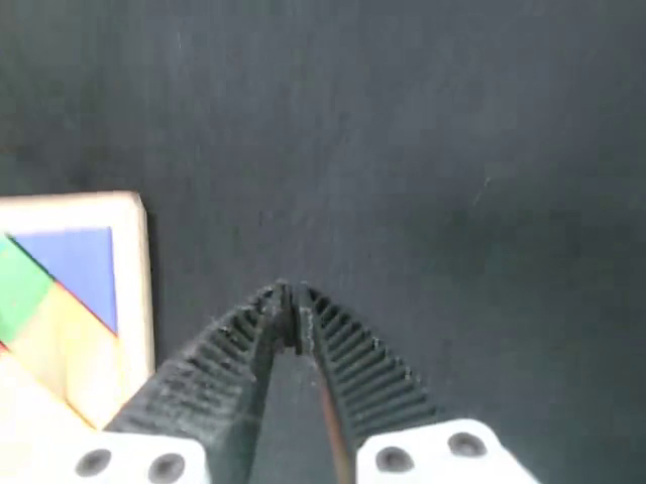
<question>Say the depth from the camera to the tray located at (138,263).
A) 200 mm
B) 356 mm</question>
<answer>A) 200 mm</answer>
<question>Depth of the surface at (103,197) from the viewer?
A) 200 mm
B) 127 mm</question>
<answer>A) 200 mm</answer>
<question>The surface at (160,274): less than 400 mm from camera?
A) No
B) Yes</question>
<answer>B) Yes</answer>
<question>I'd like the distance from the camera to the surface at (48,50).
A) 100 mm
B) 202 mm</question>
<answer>B) 202 mm</answer>
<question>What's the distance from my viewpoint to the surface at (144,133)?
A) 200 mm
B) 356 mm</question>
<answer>A) 200 mm</answer>
